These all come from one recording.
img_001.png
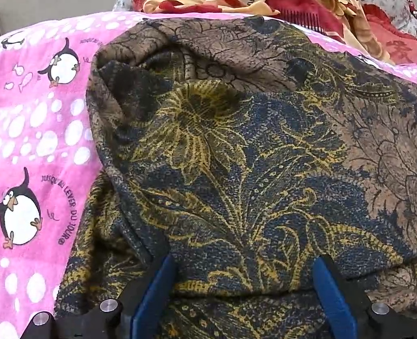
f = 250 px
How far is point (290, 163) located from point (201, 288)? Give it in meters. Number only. 0.089
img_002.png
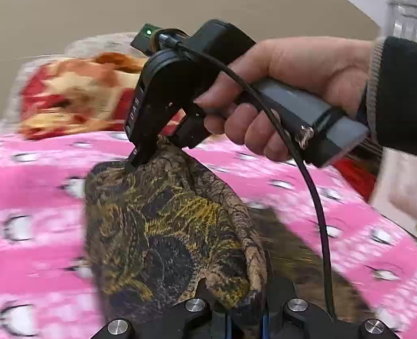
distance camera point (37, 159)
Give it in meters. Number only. 0.349
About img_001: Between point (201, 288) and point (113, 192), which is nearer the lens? point (201, 288)
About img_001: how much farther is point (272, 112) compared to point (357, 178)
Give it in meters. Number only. 0.034
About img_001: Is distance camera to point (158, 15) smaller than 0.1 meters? No.
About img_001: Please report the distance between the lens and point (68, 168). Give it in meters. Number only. 0.154
